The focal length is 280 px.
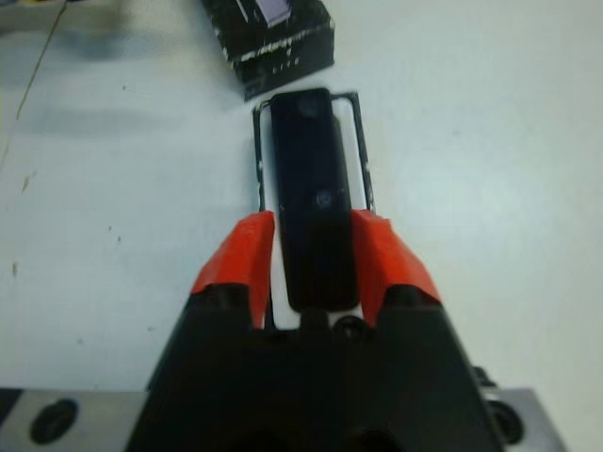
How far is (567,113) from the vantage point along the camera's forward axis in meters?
0.16

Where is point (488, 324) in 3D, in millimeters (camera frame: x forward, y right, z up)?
(140, 89, -40)

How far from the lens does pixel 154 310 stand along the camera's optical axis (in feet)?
0.47

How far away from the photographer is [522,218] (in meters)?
0.15

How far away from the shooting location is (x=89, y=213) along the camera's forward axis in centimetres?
15.3

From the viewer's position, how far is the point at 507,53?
0.569ft

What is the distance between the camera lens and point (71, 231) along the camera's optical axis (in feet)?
0.50

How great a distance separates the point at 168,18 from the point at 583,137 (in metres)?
0.27

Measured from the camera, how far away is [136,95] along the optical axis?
0.17 meters

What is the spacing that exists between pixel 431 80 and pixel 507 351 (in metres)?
0.16

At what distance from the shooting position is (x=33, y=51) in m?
0.17

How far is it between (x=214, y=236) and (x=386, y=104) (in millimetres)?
127

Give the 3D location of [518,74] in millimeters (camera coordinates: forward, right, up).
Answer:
(170, 128, 104)

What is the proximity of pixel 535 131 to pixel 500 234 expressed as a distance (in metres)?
0.07

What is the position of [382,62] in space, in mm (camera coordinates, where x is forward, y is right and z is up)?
(173, 44, 112)

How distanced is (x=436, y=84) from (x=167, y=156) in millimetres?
165

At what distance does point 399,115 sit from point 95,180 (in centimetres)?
17.8

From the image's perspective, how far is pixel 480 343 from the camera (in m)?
0.14

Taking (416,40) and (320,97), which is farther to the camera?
(416,40)
